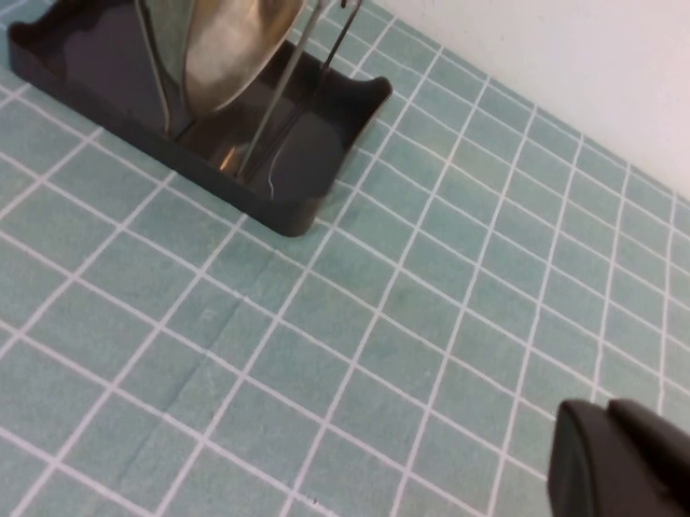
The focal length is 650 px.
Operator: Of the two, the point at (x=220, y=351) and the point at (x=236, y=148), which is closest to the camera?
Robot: point at (x=220, y=351)
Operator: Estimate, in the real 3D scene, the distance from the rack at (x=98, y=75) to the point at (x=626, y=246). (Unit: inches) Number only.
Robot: 15.4
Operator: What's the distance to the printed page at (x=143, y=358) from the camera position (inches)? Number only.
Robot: can't see any printed page
